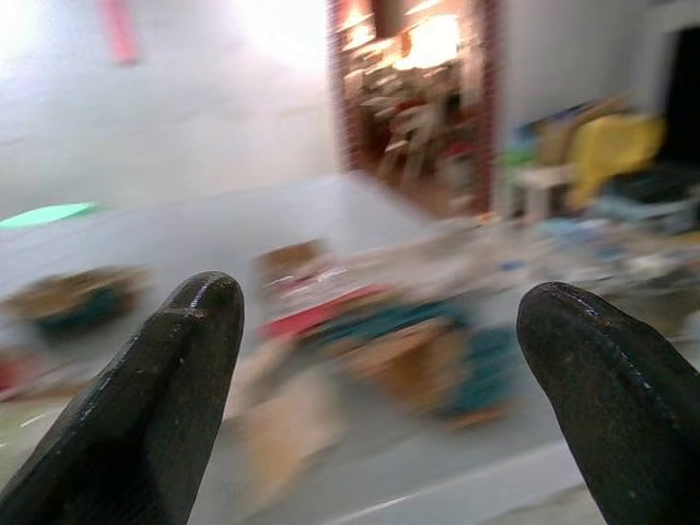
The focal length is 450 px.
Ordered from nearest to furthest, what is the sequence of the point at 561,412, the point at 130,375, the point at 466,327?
the point at 130,375 < the point at 561,412 < the point at 466,327

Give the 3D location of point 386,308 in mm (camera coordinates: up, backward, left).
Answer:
(-35, -329, -24)

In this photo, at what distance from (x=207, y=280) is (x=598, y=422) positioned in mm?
79

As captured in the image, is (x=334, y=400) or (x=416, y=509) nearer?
(x=416, y=509)

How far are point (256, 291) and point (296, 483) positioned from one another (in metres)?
0.262

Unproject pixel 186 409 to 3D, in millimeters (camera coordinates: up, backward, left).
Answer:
(-22, -67, 25)

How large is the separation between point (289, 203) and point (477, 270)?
47.9cm

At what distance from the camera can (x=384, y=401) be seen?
0.945 ft

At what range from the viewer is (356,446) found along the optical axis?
0.258 m

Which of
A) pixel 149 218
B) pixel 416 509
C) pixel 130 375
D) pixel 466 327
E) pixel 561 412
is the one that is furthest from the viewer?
pixel 149 218

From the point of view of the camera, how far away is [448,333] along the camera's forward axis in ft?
1.034

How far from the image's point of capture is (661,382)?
0.211 ft

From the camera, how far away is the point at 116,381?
0.202 ft

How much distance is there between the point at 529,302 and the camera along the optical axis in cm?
9.8

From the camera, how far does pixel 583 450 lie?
79mm

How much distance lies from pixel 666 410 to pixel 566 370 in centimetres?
2.3

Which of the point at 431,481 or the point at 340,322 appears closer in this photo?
the point at 431,481

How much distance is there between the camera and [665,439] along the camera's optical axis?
0.201 feet

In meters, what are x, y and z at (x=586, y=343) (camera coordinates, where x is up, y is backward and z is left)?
(-0.014, -0.078, -0.041)

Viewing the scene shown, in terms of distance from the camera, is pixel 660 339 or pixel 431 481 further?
pixel 431 481

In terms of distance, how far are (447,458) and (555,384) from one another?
178 mm

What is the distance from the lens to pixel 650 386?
64mm
